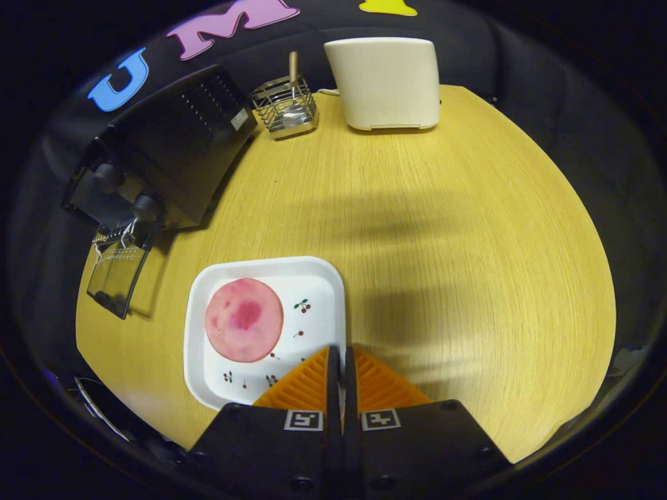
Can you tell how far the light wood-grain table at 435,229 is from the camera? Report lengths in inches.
7.2 inches
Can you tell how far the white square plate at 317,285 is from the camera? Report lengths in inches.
7.1 inches
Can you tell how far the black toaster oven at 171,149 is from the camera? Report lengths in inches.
6.7 inches
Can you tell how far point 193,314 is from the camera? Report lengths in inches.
7.1 inches
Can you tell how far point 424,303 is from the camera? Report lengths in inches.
6.3 inches
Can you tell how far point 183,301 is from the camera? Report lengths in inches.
8.5 inches
